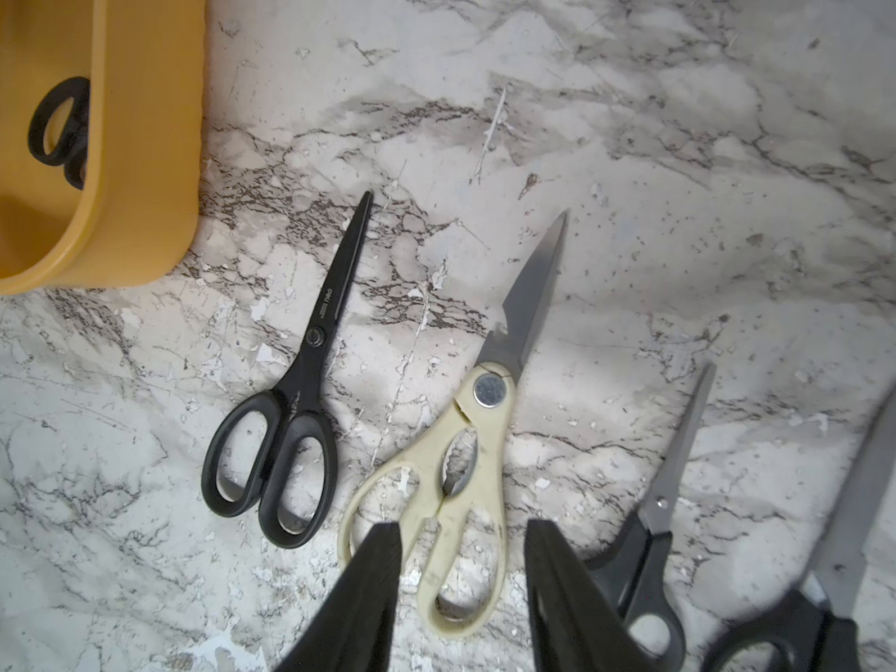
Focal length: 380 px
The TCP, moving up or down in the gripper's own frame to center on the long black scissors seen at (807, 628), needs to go 0.087 m down.
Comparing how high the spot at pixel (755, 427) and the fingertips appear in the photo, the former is higher.
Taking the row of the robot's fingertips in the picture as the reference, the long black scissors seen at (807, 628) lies below it.
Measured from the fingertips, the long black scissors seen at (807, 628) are 0.175 m away.
